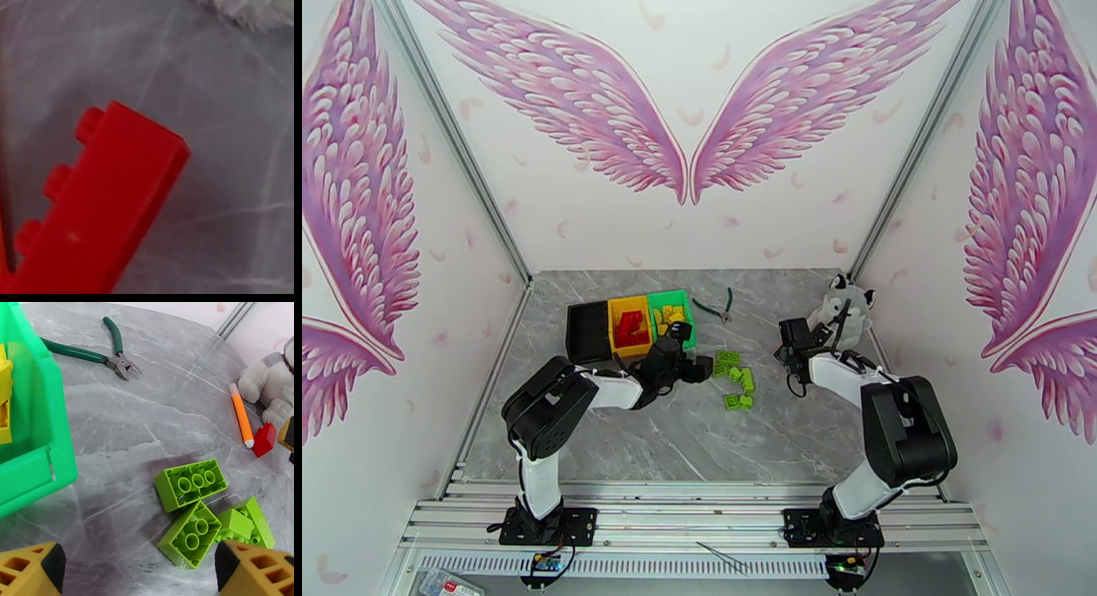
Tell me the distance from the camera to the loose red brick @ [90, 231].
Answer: Roughly 10.7 centimeters.
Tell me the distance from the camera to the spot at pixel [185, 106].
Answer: Roughly 13.8 centimeters.
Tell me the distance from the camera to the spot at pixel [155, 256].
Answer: Roughly 13.5 centimeters.
